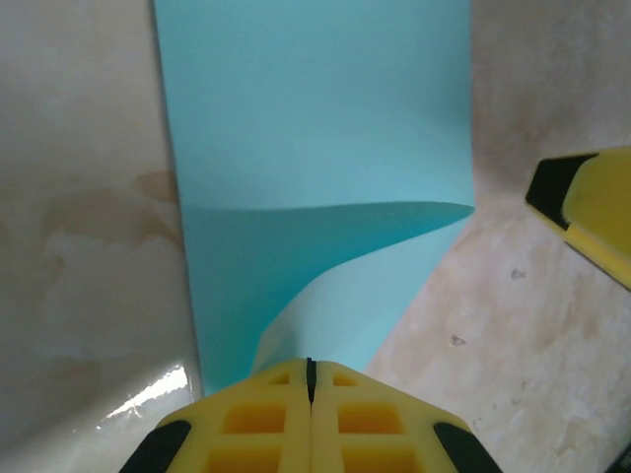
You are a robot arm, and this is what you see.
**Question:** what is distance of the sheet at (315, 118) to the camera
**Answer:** Around 11.7 centimeters.

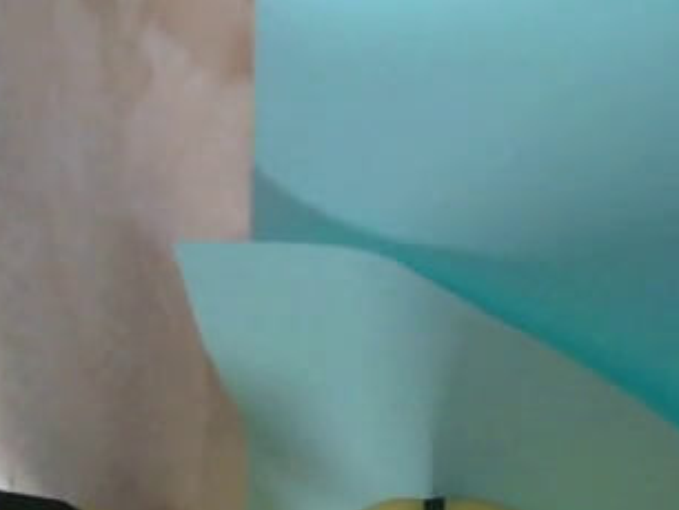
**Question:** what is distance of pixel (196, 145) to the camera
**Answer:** Around 11.6 centimeters.

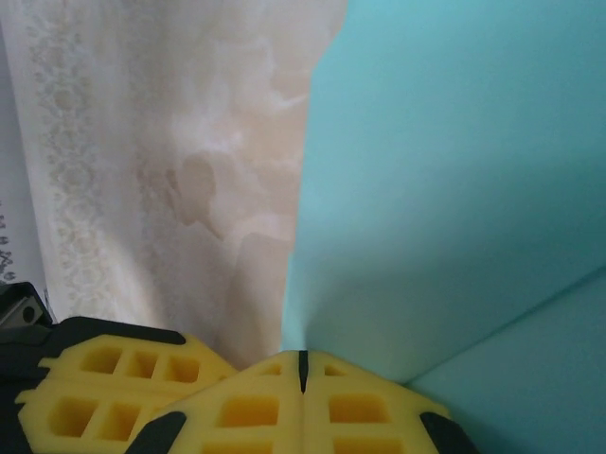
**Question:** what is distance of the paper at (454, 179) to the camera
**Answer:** Around 6.1 centimeters.

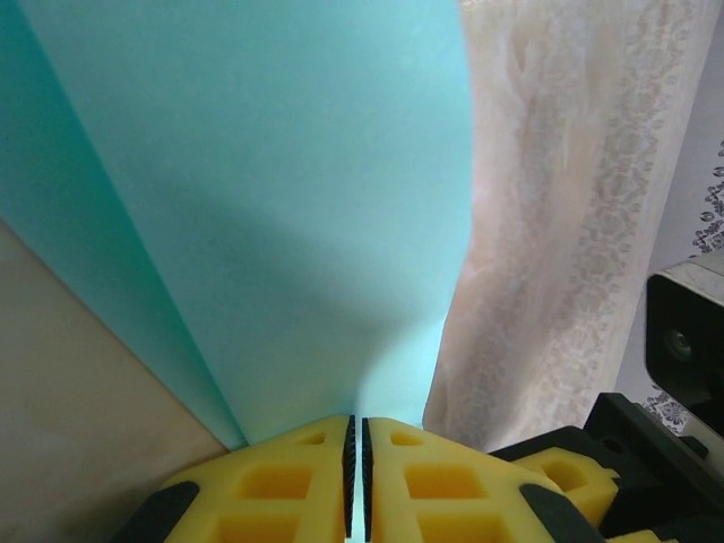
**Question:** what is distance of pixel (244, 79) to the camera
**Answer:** Around 6.0 centimeters.

